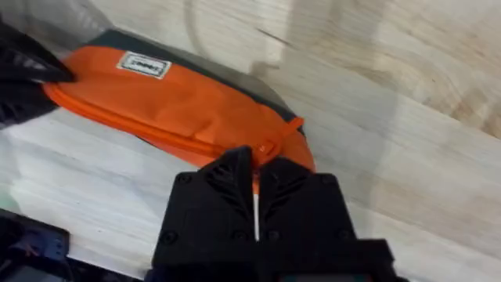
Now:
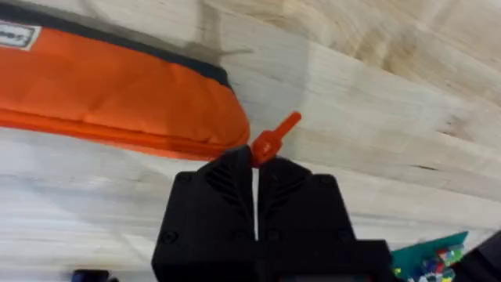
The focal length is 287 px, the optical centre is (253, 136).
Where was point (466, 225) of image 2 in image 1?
out of view
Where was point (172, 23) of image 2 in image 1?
[275, 69]
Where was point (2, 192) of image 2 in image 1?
[114, 188]
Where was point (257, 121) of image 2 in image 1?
[336, 164]
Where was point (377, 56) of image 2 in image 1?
[477, 118]
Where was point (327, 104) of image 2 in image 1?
[413, 158]
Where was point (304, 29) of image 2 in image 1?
[398, 84]
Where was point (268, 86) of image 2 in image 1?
[353, 133]
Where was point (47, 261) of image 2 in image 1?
[130, 255]
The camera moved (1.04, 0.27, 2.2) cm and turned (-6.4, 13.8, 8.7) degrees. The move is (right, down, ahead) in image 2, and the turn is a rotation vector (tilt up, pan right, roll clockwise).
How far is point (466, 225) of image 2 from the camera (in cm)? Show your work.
In image 1: out of view, so can't triangulate
Depth by eye ~ 55.6 cm
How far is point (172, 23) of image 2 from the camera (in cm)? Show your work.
In image 1: (275, 69)
Lens distortion: small
Without the rotation = (275, 69) rotated by (6.4, -13.8, -8.7) degrees = (192, 35)
Shift in x = 192 - 172 = 20 px
Pixels from centre = 192 - 253 = -61 px
Depth = (focal length * move right - pixels from centre * move ahead) / shift = (287 * 1.04 - (-61) * 2.2) / 20 = (298.48 - (-134.2)) / 20 = 432.68 / 20 = 21.6 cm
